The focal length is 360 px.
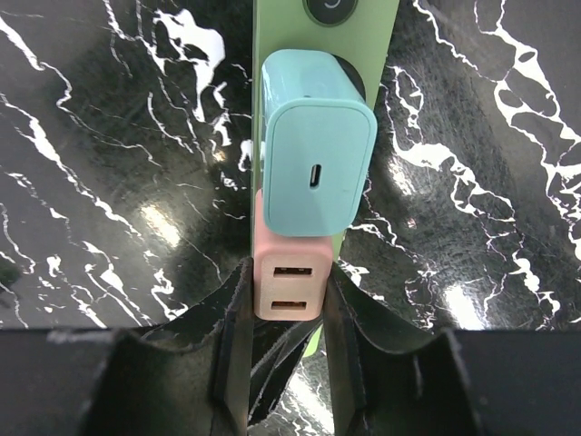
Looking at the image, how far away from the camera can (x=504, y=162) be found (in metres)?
0.196

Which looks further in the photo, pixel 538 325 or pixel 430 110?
pixel 538 325

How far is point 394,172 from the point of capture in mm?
208

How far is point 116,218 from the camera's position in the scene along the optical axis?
0.249 m

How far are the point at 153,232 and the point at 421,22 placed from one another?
8.17 inches

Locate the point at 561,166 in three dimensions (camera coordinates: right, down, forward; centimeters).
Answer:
(14.7, -3.0, 19.3)

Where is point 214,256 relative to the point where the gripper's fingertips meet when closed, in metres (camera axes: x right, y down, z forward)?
(-0.055, 0.005, 0.104)

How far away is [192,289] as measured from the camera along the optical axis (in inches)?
10.66

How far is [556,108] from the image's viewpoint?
7.10 inches

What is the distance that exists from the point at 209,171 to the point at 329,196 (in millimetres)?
136

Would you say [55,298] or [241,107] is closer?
[241,107]

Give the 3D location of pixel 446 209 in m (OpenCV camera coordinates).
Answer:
(0.092, -0.008, 0.214)

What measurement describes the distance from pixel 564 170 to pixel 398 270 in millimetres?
109

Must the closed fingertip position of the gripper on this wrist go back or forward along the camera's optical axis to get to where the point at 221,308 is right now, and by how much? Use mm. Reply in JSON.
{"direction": "back", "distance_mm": 56}

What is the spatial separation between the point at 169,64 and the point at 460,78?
0.510ft

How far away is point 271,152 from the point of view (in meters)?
0.096

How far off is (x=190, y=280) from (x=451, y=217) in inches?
7.36

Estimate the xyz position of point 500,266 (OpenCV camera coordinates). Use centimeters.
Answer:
(13.3, 2.9, 22.7)

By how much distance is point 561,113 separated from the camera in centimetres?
18.1

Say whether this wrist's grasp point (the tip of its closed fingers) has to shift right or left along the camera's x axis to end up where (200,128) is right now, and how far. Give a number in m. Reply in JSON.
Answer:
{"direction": "left", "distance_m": 0.054}

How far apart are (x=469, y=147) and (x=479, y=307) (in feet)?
0.380

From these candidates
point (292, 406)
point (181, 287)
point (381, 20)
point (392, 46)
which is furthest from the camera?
point (292, 406)

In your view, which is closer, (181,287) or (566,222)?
(566,222)

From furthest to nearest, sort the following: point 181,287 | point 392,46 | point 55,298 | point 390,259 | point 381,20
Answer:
point 55,298 → point 181,287 → point 390,259 → point 392,46 → point 381,20

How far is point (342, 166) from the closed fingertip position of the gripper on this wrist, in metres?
0.062

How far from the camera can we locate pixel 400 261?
23.5 cm

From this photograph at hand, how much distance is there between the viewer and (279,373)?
0.598 feet
